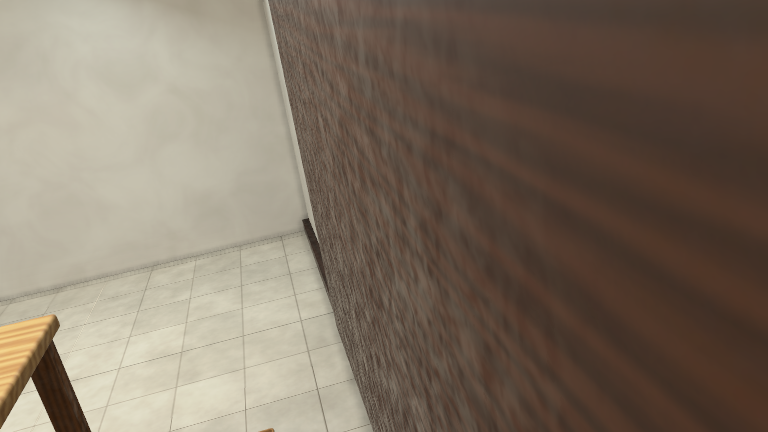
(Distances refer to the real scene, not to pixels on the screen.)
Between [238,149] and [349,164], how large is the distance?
2.87 meters

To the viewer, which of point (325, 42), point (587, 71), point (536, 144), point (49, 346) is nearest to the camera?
point (587, 71)

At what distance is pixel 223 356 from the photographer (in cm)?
269.9

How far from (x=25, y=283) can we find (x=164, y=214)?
39.57 inches

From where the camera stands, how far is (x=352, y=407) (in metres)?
2.21

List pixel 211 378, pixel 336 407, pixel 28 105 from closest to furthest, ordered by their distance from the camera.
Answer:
pixel 336 407 < pixel 211 378 < pixel 28 105

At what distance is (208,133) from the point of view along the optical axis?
3.74 metres

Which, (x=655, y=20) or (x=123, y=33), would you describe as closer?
(x=655, y=20)

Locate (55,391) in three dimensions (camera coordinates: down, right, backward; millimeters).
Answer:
(521, -974, -1669)

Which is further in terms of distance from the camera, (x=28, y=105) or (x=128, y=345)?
(x=28, y=105)

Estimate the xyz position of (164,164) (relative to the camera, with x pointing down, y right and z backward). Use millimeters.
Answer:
(-341, -1454, -3728)

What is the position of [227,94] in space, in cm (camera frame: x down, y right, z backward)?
(-79.7, -102.7, -369.1)

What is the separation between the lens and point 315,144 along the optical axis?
170.7 centimetres

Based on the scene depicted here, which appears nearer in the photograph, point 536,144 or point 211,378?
point 536,144

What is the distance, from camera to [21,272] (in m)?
3.71

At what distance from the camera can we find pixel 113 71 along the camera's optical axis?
348.4 cm

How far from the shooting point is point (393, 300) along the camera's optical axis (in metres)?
0.98

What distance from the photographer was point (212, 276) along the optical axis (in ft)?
11.81

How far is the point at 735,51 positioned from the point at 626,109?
0.06 m

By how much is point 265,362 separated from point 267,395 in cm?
25.2

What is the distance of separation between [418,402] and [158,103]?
3.21 meters

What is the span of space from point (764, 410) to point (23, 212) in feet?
13.73

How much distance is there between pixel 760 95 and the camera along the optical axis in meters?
0.19
